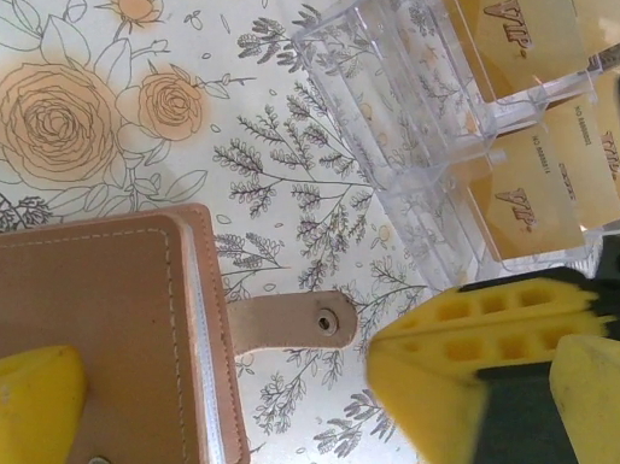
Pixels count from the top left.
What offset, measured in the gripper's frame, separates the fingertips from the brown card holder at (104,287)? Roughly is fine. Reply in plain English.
4 centimetres to the left, 1 centimetre up and 1 centimetre forward to get there.
